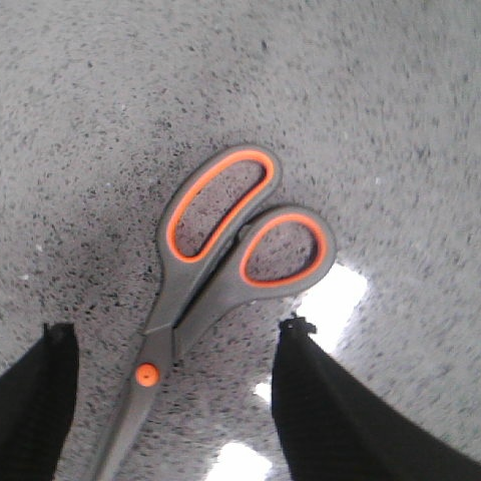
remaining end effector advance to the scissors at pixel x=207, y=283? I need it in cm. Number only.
11.3
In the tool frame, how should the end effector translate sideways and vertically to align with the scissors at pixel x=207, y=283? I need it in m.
right by 0.016 / down by 0.039
